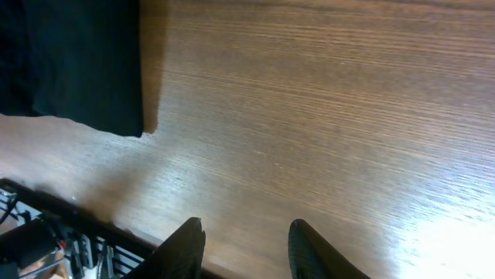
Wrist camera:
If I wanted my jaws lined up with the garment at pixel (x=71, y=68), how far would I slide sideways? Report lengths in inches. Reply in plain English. Approximately 8.4 inches to the left.
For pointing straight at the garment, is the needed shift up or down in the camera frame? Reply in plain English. It's up.
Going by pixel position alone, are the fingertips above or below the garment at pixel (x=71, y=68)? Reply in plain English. In the picture, the fingertips are below the garment at pixel (x=71, y=68).
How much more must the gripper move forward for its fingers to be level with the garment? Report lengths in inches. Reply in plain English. I'd say 9.4 inches.
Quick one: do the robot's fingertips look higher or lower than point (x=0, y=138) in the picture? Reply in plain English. The robot's fingertips are lower in the picture.
